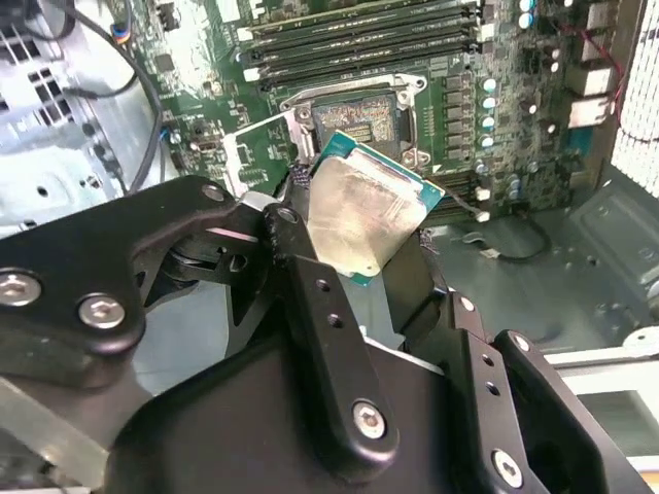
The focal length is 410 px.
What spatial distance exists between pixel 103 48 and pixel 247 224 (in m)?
0.254

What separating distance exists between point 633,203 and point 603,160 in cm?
4.3

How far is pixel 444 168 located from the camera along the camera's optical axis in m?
0.314

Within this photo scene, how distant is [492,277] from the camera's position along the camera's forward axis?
28.9cm

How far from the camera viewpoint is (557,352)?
22.4 centimetres

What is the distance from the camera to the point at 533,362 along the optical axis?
0.104 meters

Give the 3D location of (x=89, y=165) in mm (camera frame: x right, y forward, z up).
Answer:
(-136, 231, 46)

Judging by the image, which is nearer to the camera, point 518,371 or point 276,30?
point 518,371

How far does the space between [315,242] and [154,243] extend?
0.077 metres

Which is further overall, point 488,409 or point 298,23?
point 298,23

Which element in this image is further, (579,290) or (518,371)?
(579,290)

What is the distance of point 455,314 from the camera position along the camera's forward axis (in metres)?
0.112

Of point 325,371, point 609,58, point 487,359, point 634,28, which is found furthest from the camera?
point 609,58

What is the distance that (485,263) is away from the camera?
30.3 cm

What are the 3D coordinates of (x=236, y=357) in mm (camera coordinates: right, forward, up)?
(-16, 71, -20)

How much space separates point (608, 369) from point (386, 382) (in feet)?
0.660

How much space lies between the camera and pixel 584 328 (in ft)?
0.765

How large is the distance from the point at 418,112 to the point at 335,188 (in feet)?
0.584

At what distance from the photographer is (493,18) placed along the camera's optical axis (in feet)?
0.814

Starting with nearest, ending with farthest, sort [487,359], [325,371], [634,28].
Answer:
1. [325,371]
2. [487,359]
3. [634,28]

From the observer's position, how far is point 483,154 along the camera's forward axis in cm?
30.6

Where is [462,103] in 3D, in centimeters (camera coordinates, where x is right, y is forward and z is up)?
(9.4, 28.3, 9.9)
